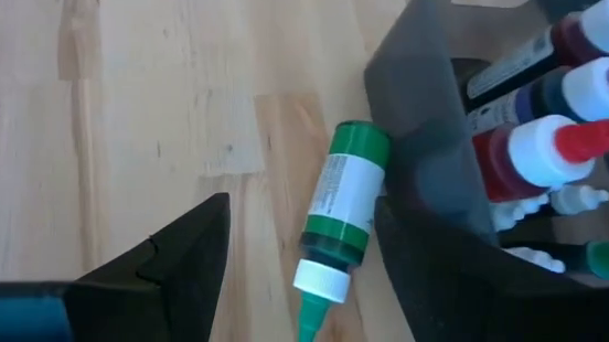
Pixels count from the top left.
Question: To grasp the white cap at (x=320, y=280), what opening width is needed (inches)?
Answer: 0.6 in

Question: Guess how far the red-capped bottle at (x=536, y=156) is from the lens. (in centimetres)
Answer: 14.1 cm

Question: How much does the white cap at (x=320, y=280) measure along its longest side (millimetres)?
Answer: 27 mm

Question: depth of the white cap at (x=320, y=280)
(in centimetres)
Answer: 17.6 cm

